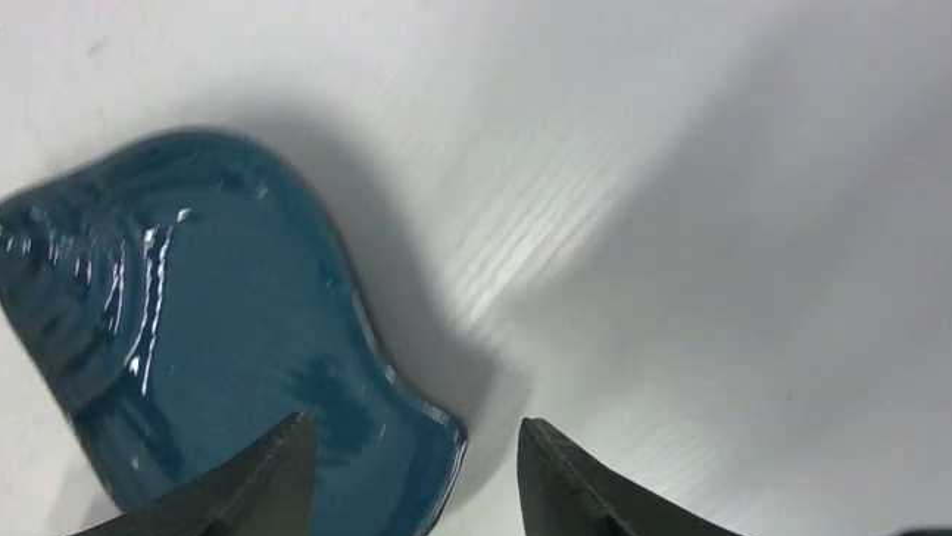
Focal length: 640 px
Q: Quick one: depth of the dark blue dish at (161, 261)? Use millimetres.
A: I'd say 231 mm.
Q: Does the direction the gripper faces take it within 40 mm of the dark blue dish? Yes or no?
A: no
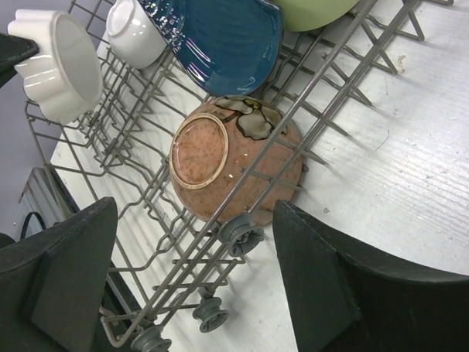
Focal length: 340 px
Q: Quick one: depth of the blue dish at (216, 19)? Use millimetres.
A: I'd say 314 mm.
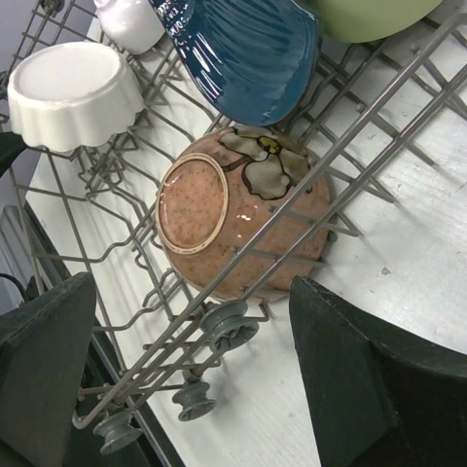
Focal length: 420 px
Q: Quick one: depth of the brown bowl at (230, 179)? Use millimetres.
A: I'd say 252 mm.
